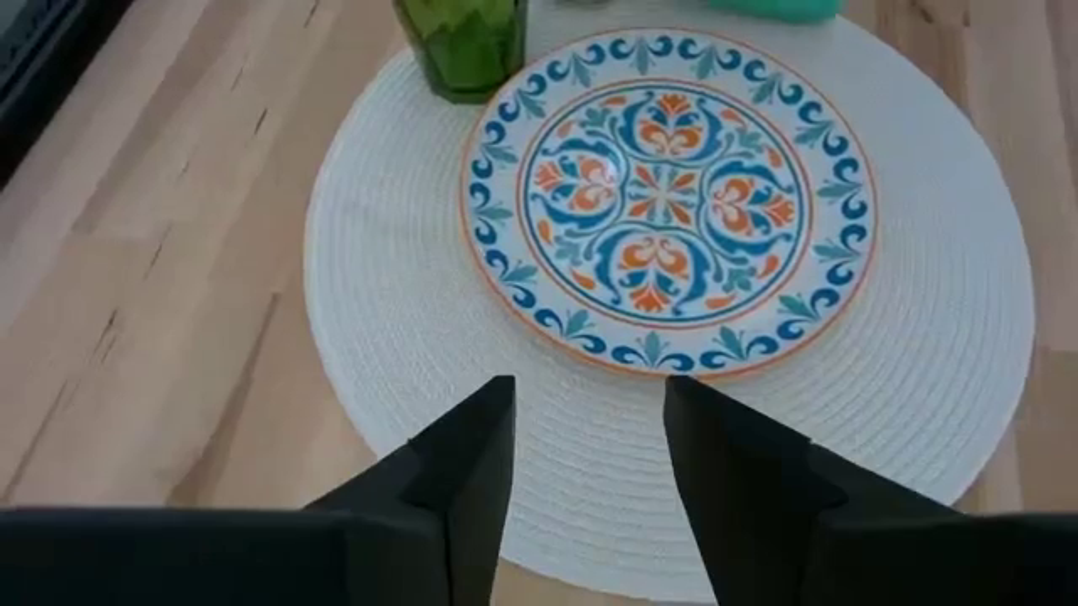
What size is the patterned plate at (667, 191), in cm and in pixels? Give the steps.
Actual size ≈ 20.5 cm
Edge pixels: (461, 183), (875, 221)
Apparent size = √((875 − 461)² + (221 − 183)²) = 416 px
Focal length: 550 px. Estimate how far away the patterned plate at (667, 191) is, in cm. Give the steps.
Depth = focal length × actual size ÷ apparent size = 550 × 20.5 ÷ 416 = 27.1 cm
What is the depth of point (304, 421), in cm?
25.3
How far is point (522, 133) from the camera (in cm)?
29.6
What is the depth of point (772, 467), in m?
0.068
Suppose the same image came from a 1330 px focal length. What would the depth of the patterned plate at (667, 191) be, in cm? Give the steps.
Depth = focal length × actual size ÷ apparent size = 1330 × 20.5 ÷ 416 = 65.5 cm
